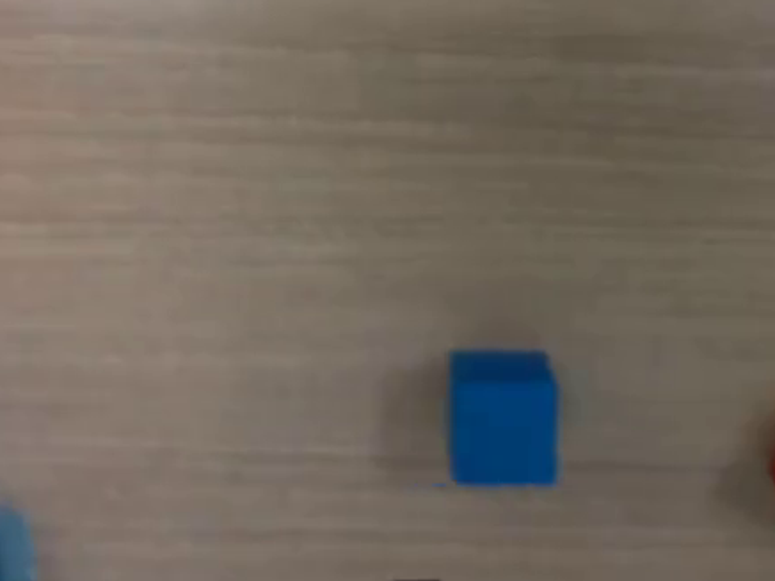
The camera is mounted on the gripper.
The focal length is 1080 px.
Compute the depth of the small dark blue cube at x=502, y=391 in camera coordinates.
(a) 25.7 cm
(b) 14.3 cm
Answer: (a) 25.7 cm
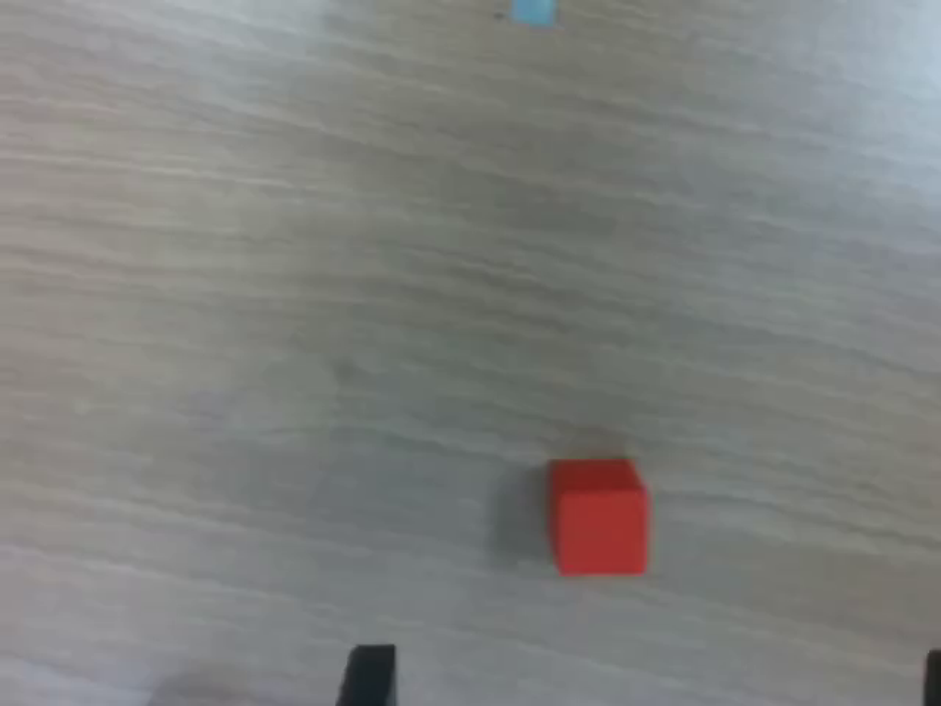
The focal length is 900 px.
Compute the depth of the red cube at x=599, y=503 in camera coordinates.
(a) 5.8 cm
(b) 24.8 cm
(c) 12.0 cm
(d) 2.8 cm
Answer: (b) 24.8 cm
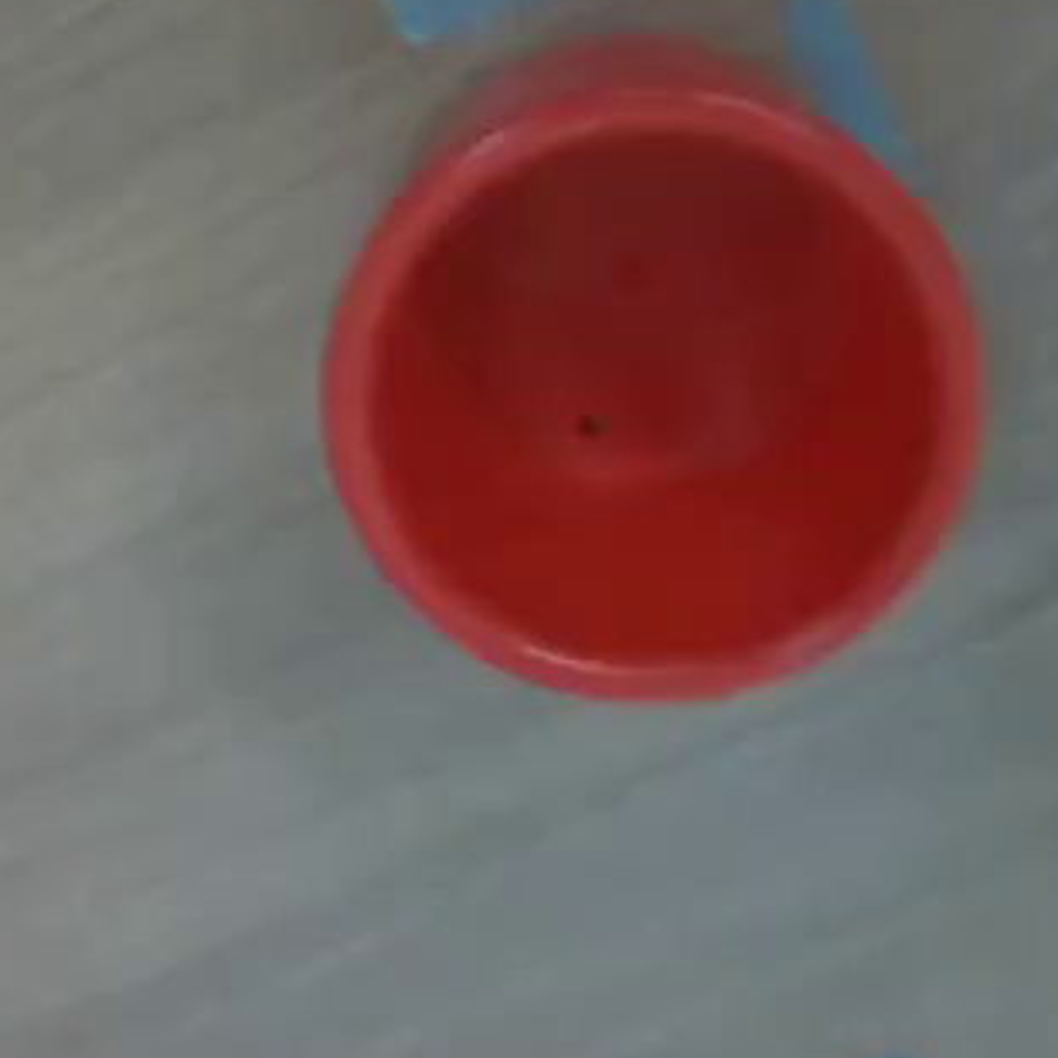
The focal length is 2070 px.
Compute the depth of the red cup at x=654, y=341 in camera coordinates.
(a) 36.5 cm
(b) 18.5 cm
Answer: (a) 36.5 cm
